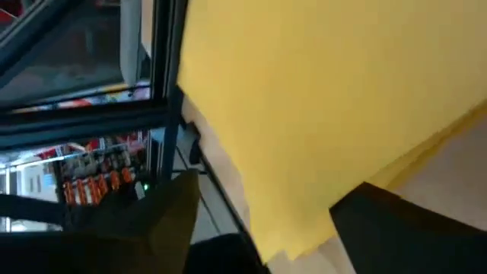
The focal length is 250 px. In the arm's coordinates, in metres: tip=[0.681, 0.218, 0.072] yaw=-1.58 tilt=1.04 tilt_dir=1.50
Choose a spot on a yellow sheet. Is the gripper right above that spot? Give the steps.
Yellow sheet: at (332, 84)
Spot straight below the gripper: (341, 159)
Offset right in the picture: about -0.009 m
Offset up in the picture: about 0.038 m
Picture right, in the arm's axes = (cos(yaw), sin(yaw)) = (cos(-1.58), sin(-1.58)) = (-0.009, -1.000)
Picture up, in the arm's axes = (-sin(yaw), cos(yaw)) = (1.000, -0.009)
Move = offset right * picture right + offset up * picture up = -0.009 * (-0.009, -1.000) + 0.038 * (1.000, -0.009) = (0.038, 0.009) m
Goal = tip + move = (0.681, 0.218) + (0.038, 0.009) = (0.719, 0.227) m
Distance to move = sqrt(0.038^2 + 0.009^2) = 0.039 m
Lined up (within 0.02 m)? 0.039 >= 0.02, so no
